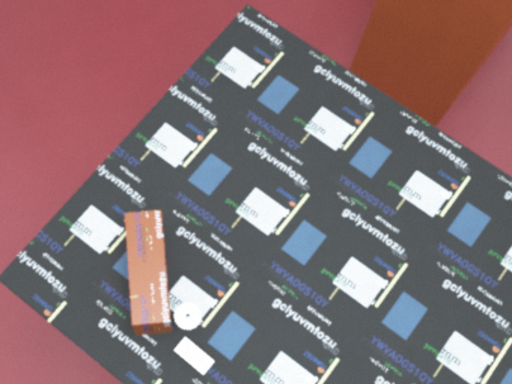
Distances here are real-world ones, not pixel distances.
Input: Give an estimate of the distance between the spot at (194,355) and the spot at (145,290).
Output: 14.2 cm
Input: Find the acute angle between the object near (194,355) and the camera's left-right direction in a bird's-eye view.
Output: 38 deg
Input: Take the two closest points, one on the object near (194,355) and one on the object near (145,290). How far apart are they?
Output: 2.5 cm
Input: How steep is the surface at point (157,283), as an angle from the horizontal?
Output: 0 deg
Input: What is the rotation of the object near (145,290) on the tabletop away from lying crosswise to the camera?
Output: 83 deg
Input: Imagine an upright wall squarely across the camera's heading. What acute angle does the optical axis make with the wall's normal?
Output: 67 deg
